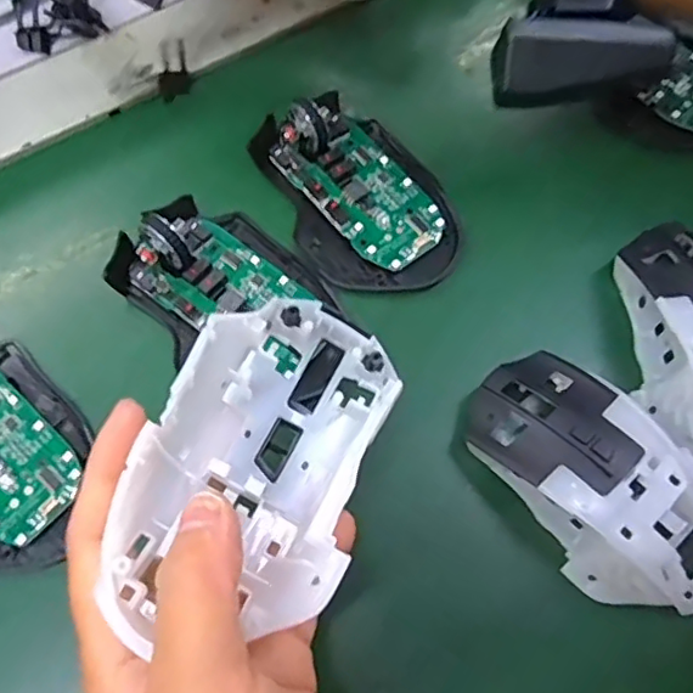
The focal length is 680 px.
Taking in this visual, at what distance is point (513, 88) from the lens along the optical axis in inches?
11.31

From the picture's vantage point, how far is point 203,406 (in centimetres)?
22.2

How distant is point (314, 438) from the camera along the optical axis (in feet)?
0.756

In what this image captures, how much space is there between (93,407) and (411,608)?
156mm

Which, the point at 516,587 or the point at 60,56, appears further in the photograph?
the point at 60,56

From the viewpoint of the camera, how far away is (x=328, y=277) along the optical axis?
12.39 inches

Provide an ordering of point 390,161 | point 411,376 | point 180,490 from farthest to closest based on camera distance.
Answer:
1. point 390,161
2. point 411,376
3. point 180,490

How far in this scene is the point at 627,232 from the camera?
0.325m

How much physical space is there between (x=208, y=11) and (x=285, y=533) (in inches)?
11.81

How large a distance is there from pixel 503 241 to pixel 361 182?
73 mm

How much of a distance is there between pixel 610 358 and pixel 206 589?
21.5 centimetres

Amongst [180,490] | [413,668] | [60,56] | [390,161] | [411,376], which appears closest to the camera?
[180,490]

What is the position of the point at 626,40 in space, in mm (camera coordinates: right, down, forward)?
(113, -123, 277)

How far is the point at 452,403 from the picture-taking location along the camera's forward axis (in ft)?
0.976

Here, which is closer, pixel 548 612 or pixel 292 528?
pixel 292 528

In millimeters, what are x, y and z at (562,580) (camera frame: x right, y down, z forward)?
(84, 91, 266)

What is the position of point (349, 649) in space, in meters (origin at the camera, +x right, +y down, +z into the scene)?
(0.001, 0.116, 0.259)

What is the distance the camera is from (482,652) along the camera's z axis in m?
0.258

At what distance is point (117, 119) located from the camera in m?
0.358

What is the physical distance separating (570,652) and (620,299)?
153 mm

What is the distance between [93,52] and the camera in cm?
36.9

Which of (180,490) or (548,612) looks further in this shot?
(548,612)

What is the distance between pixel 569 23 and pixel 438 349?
0.143 meters
